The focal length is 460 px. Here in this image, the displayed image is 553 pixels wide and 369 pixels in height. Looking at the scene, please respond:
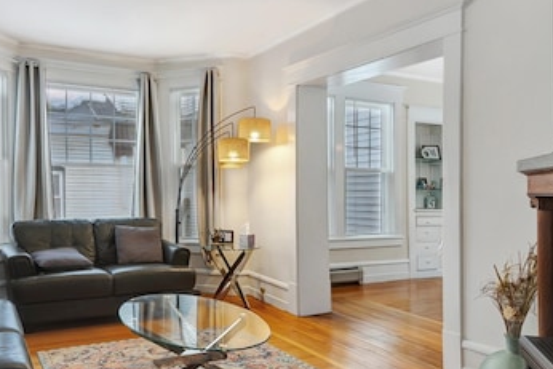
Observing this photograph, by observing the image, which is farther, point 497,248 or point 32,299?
point 32,299

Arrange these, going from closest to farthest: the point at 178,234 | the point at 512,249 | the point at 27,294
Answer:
the point at 512,249, the point at 27,294, the point at 178,234

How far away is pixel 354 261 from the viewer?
6288mm

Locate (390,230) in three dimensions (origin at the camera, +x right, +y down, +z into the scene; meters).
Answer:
(1.52, 0.65, 6.65)

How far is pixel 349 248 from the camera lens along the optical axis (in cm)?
626

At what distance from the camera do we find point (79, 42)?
4.58 m

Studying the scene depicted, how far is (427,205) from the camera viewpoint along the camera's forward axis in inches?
273

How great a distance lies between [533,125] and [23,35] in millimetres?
4344

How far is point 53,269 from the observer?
12.4ft

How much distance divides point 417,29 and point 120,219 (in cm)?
329

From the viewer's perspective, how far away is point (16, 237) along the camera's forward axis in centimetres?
414

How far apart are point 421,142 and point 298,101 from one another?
3.07 metres

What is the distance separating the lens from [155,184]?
511 cm

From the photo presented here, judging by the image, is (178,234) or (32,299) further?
(178,234)

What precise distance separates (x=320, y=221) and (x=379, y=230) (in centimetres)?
225

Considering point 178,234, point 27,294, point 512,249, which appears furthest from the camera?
point 178,234

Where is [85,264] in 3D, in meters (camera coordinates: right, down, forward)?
(-1.77, 0.74, 4.01)

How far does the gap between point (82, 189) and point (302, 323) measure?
9.20ft

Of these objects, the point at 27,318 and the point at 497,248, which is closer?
the point at 497,248

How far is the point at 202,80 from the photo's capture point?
5219mm

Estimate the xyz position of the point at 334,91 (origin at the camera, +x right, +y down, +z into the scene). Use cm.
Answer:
(71, -120, 628)

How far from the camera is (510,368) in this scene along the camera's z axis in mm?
2410

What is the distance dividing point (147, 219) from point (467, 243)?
124 inches
